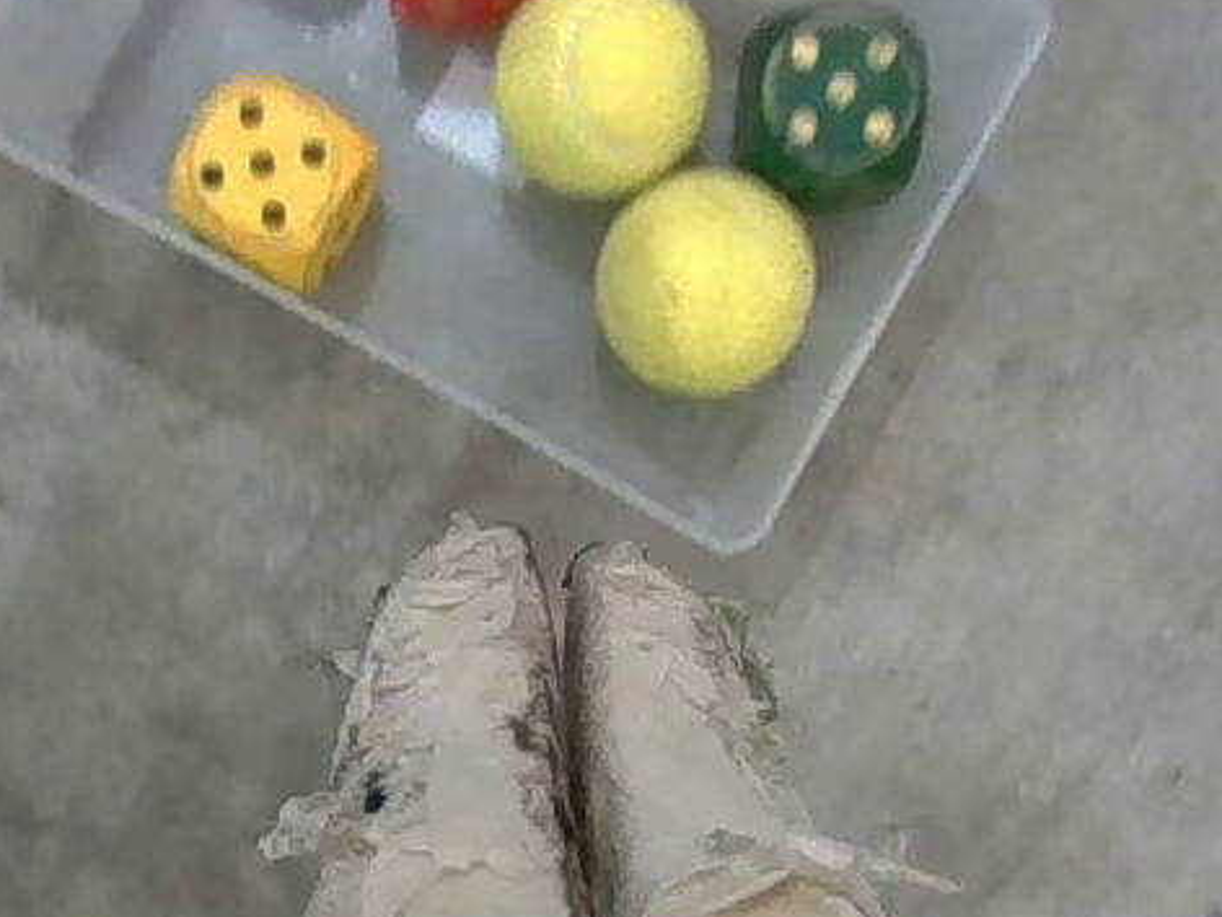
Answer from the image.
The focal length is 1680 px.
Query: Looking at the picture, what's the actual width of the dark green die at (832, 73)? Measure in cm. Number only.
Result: 5
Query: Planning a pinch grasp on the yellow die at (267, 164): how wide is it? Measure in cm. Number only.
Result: 6
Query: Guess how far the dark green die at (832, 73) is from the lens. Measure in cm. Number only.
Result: 48
